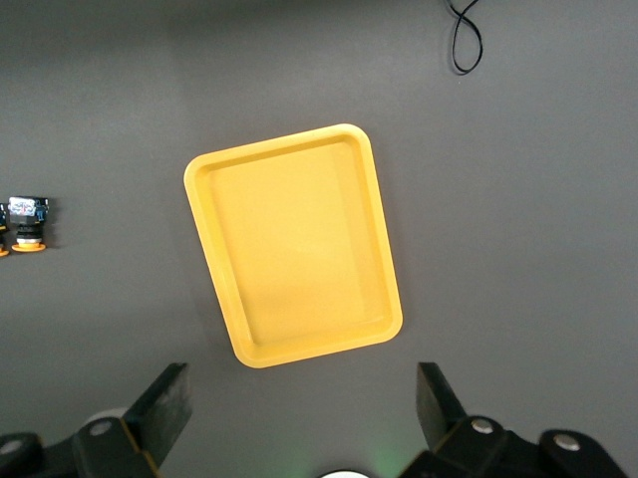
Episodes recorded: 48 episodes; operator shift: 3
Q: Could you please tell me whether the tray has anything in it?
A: No, it's empty.
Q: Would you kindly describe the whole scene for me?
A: A yellow, rounded rectangular tray lies slightly tilted near the middle of a grey surface. Black gripper parts reach in from the bottom corners, and a thin black cord loops at the top right. At the left edge there are small dark devices with orange parts.
Q: Along the camera's viewing axis, how much farther is pixel x=56, y=66 than pixel x=171, y=396? In centimeters, please. Roughly is fine.
A: Approx. 40 centimetres
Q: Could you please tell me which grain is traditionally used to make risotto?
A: Short-grain rice, such as arborio
Q: I'd like the distance from the camera to pixel x=217, y=341. In centimeters, please. Roughly is fine.
A: Approx. 62 centimetres
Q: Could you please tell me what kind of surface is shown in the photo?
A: It is a plain, smooth grey surface.
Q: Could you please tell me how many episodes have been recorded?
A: 48 episodes have been recorded.
